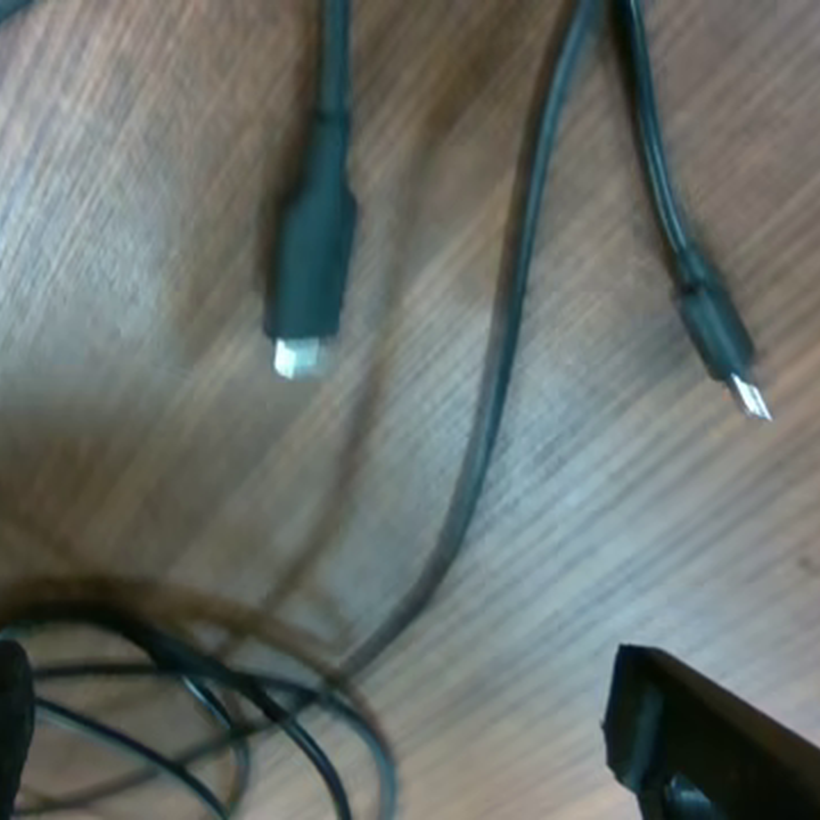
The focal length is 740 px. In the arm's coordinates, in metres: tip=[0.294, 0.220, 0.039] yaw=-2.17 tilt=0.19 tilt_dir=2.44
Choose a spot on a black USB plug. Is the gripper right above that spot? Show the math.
Black USB plug: at (322, 212)
Where the gripper would land: (338, 439)
Gap right in the image ≈ -0.003 m
Gap up in the image ≈ 0.045 m
Image right, in the arm's axes = (cos(yaw), sin(yaw)) = (cos(-2.17), sin(-2.17)) = (-0.564, -0.826)
Image up, in the arm's axes = (-sin(yaw), cos(yaw)) = (0.826, -0.564)
Move = gap right * image right + gap up * image up = -0.003 * (-0.564, -0.826) + 0.045 * (0.826, -0.564) = (0.039, -0.023) m
Goal = tip + move = (0.294, 0.220) + (0.039, -0.023) = (0.333, 0.197) m
Distance to move = sqrt(0.039^2 + (-0.023)^2) = 0.045 m
Lined up (within 0.02 m)? 0.045 >= 0.02, so no
